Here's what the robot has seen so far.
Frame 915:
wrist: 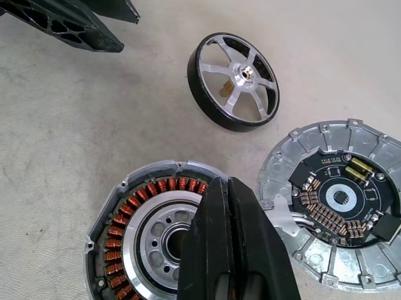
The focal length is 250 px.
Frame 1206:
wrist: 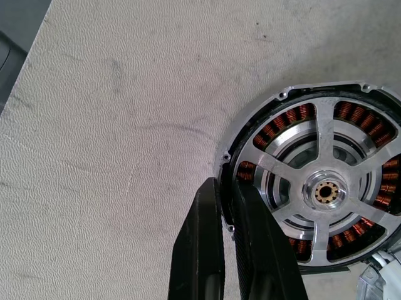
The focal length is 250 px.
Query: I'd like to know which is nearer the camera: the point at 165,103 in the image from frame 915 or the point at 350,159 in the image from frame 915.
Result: The point at 350,159 in the image from frame 915
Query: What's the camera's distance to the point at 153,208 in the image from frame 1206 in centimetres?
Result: 12.0 cm
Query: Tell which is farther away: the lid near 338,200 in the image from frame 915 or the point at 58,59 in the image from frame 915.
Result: The point at 58,59 in the image from frame 915
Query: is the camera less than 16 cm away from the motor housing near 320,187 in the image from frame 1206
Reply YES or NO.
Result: YES
